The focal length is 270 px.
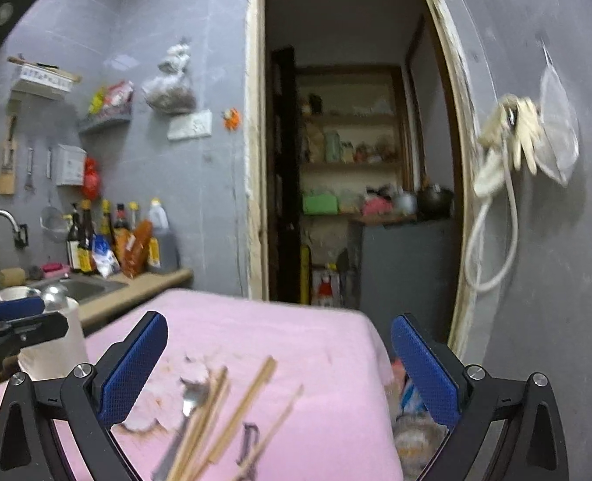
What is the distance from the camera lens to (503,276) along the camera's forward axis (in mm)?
612

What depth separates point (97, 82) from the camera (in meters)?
0.824

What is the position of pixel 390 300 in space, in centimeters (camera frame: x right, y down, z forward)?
(43.0, 26.8, 114.8)

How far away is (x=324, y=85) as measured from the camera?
1.959 m

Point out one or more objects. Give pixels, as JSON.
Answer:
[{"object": "curved faucet", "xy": [0, 213]}]

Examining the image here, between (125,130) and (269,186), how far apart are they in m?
0.647

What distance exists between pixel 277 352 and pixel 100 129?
111.2 cm

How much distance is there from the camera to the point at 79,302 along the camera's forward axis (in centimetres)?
49.1

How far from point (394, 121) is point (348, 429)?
83.43 inches

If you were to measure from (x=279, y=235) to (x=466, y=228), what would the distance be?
110.6 centimetres

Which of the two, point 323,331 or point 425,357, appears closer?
point 425,357

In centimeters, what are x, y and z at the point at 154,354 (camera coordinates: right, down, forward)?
(-5.3, 4.4, 8.6)

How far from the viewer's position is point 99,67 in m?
0.809

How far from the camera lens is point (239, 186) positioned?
82.6cm

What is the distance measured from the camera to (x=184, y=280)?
893 mm

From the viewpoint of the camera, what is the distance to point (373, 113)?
185.2 cm

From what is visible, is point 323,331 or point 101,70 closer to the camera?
point 323,331
